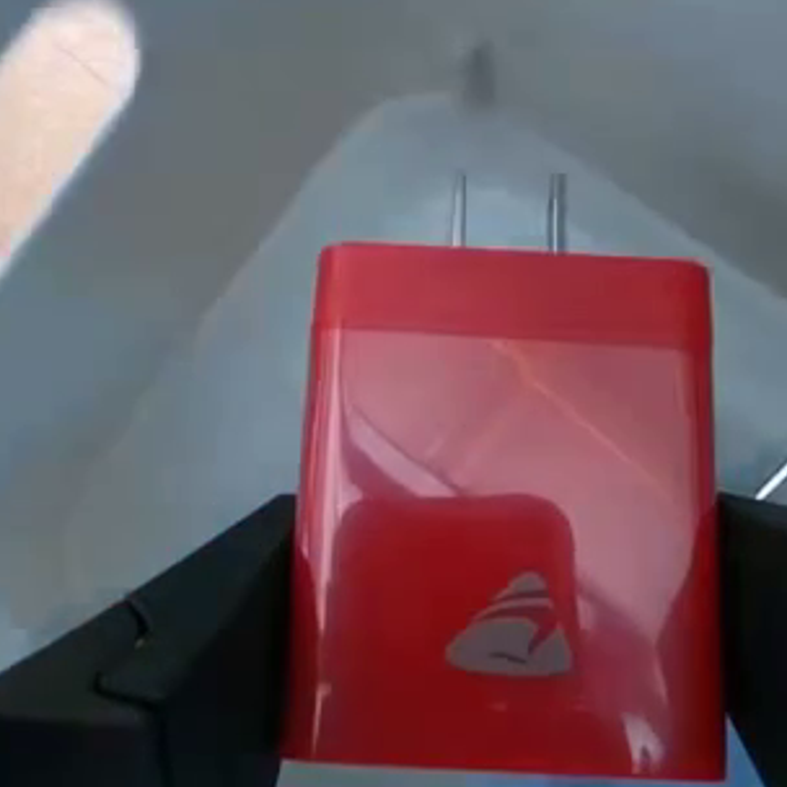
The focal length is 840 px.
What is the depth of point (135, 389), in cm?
17.5
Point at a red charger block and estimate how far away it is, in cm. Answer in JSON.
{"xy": [508, 563], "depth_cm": 8.4}
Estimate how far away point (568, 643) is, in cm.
8.2
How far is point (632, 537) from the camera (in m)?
0.08
